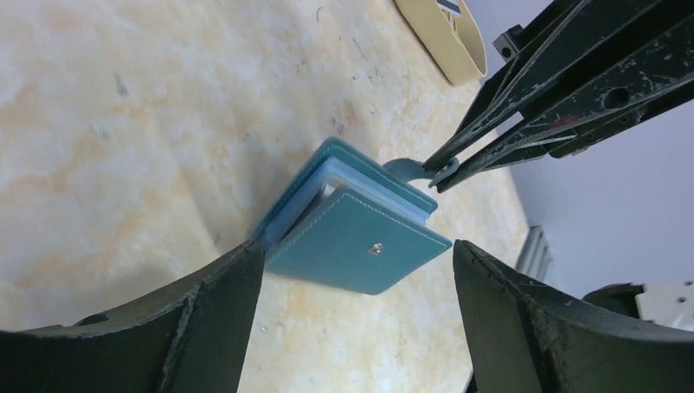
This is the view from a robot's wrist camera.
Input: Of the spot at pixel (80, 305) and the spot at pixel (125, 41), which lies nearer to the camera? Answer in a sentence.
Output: Between the spot at pixel (125, 41) and the spot at pixel (80, 305), the nearer to the camera turns out to be the spot at pixel (80, 305).
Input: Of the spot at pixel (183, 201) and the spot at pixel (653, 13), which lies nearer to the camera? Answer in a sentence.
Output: Of the spot at pixel (183, 201) and the spot at pixel (653, 13), the camera is closer to the spot at pixel (653, 13).
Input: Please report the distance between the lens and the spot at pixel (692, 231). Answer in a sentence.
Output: Measured from the camera, the spot at pixel (692, 231) is 24 inches away.
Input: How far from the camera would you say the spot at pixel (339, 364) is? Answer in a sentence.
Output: The spot at pixel (339, 364) is at a depth of 9 inches.
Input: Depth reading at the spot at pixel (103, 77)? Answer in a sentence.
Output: The camera depth at the spot at pixel (103, 77) is 6 inches.
